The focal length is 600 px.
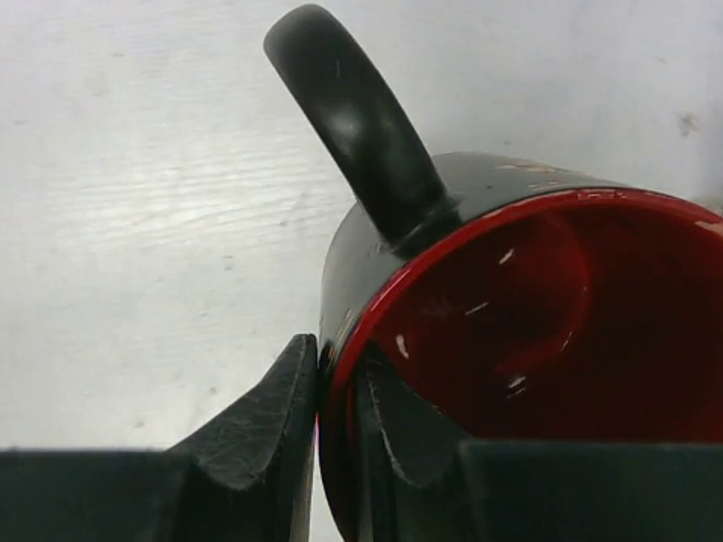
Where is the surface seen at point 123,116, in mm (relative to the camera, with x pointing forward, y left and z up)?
(300, 121, 79)

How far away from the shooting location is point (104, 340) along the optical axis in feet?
1.01

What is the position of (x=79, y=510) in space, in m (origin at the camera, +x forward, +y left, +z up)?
(0.031, 0.015, -0.013)

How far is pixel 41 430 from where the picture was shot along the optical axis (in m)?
0.31

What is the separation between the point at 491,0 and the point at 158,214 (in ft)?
0.65

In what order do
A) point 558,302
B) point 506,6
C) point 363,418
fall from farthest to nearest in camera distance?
1. point 506,6
2. point 558,302
3. point 363,418

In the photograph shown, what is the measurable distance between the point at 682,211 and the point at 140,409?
279mm

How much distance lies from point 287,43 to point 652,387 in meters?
0.14

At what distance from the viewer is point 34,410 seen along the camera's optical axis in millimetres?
311

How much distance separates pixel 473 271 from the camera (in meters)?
0.21

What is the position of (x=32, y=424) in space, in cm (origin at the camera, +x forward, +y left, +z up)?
(31.1, 17.5, -8.2)

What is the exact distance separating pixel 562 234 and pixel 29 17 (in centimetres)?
27.9

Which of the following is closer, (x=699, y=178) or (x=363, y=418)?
(x=363, y=418)

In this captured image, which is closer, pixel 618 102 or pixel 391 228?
pixel 391 228

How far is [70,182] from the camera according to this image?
302mm

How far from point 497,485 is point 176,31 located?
31.1cm

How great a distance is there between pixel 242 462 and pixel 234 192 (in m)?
0.24

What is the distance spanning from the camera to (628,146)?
11.78 inches

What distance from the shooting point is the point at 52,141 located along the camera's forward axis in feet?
0.99

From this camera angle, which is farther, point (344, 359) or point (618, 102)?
point (618, 102)

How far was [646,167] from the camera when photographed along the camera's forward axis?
0.984 ft

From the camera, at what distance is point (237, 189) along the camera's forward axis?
0.30 m

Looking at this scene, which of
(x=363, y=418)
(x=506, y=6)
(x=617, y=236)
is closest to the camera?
(x=363, y=418)
